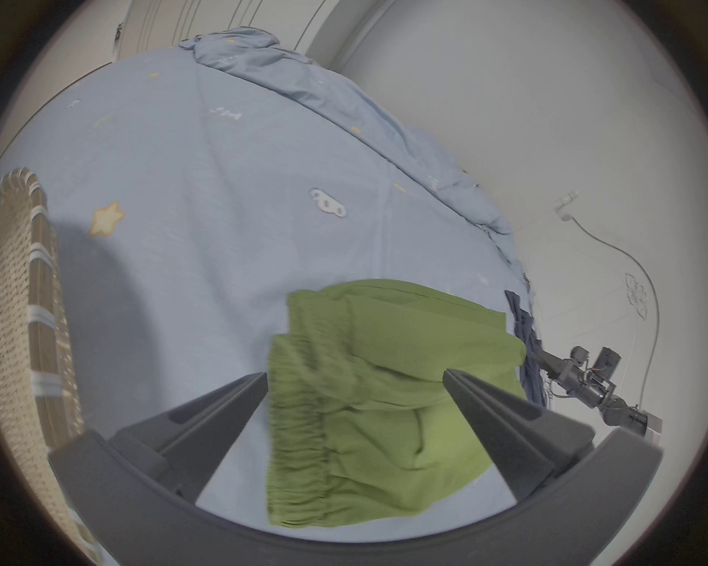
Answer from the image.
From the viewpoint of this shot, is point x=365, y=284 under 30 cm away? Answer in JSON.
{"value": true}
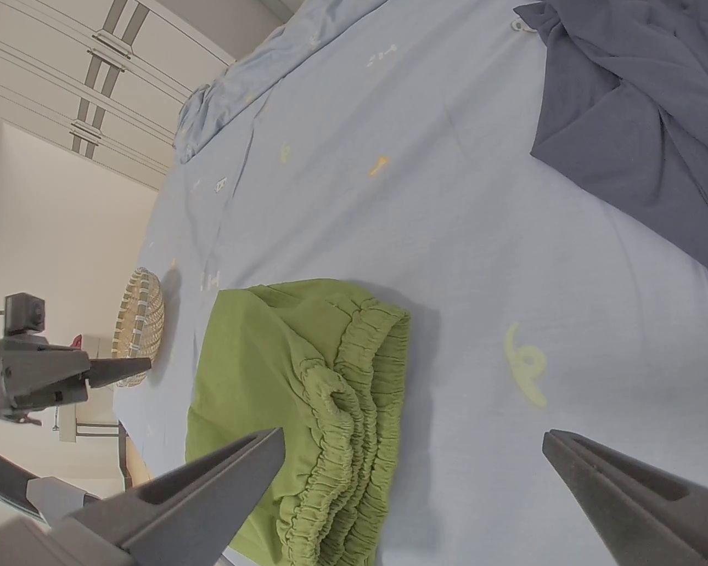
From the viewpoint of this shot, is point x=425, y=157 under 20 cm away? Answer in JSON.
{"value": false}
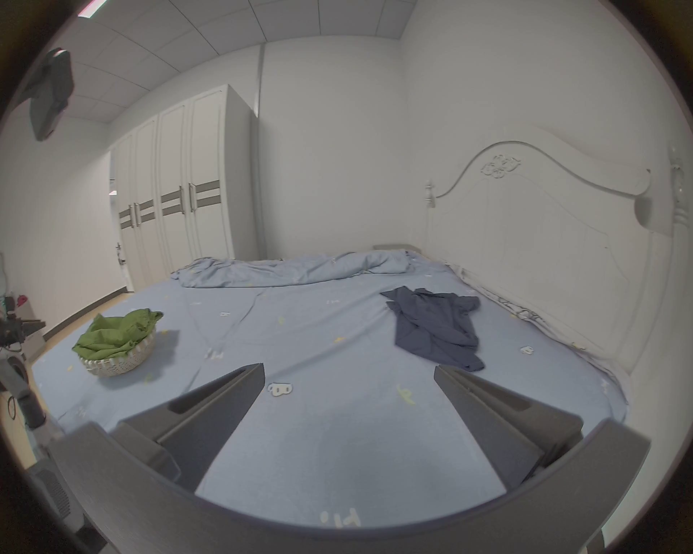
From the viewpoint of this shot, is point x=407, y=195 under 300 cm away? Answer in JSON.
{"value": true}
